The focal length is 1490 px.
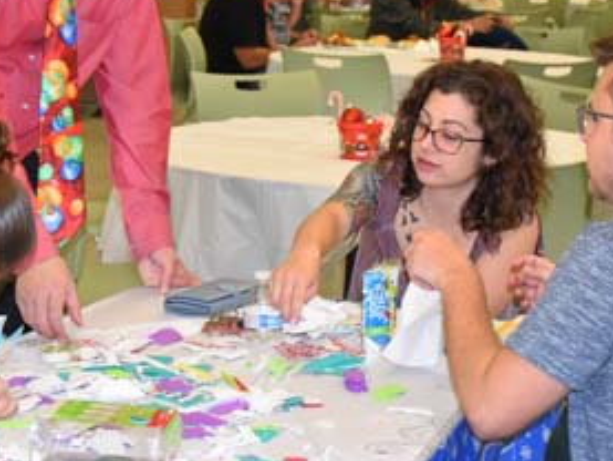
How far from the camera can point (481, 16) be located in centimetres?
863

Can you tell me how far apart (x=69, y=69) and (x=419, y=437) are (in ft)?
3.66

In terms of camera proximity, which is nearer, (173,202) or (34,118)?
(34,118)

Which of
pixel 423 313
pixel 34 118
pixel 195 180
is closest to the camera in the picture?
pixel 423 313

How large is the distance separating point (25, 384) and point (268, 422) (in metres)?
0.38

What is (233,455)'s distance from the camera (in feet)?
6.31

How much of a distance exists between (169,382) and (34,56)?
2.68ft

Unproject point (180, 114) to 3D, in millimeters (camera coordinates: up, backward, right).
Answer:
(596, -7618, -647)

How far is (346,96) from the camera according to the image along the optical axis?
6.07m

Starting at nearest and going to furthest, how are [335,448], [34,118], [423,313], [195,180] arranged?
[335,448] → [423,313] → [34,118] → [195,180]

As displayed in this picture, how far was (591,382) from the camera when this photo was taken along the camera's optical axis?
2024mm

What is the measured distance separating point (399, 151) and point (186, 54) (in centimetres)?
405

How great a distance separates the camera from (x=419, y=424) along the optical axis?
2.11 m

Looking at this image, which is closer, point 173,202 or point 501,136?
point 501,136

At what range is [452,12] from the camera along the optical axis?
8994 mm

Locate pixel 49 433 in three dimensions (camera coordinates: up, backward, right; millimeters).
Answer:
(-255, -1879, -323)

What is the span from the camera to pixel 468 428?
7.33 ft

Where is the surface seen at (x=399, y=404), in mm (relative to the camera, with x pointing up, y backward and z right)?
(-250, -2204, 133)

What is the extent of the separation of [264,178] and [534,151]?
141cm

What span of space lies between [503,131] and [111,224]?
1.84m

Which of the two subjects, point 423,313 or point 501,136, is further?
point 501,136

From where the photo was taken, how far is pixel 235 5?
703 centimetres

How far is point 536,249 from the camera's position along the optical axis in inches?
122
